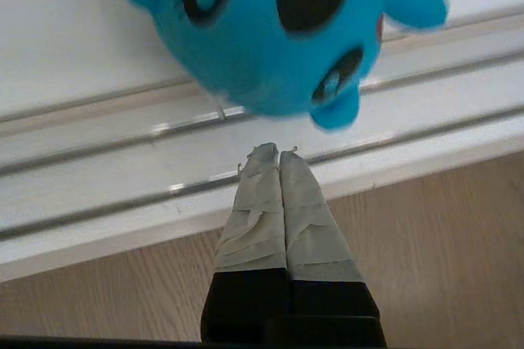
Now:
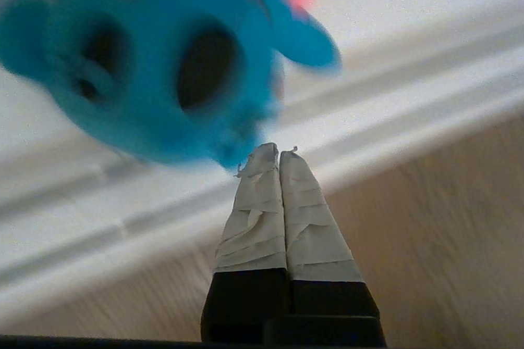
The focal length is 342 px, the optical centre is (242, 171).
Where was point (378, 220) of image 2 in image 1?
[478, 232]
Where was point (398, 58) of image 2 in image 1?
[515, 29]
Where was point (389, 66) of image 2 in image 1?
[502, 37]
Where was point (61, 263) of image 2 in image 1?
[136, 208]
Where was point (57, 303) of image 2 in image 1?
[126, 265]
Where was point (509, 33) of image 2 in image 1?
out of view
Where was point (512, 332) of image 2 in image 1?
out of view
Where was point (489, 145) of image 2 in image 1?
out of view
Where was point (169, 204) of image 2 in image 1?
hidden
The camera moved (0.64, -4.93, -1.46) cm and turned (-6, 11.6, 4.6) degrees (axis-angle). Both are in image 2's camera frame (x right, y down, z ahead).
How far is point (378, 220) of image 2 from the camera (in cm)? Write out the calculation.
Same point in image 1: (478, 232)
Lens distortion: small
Without the rotation = (478, 232) rotated by (6, -11.6, -4.6) degrees = (388, 177)
Shift in y = 177 - 220 = -43 px
Pixels from centre = 177 - 171 = 6 px
Depth = (focal length · move down - pixels from centre · move ahead) / shift = (342 · (-4.93) - 6 · (-1.46)) / (-43) = (-1686.06 - (-8.76)) / (-43) = -1677.3 / (-43) = 39.0 cm
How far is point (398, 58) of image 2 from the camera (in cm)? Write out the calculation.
Same point in image 1: (515, 29)
Lens distortion: small
Without the rotation = (515, 29) rotated by (6, -11.6, -4.6) degrees = (414, -12)
Shift in y = -12 - 58 = -70 px
Pixels from centre = -12 - 171 = -183 px
Depth = (focal length · move down - pixels from centre · move ahead) / shift = (342 · (-4.93) - (-183) · (-1.46)) / (-70) = (-1686.06 - 267.18) / (-70) = -1953.24 / (-70) = 27.9 cm
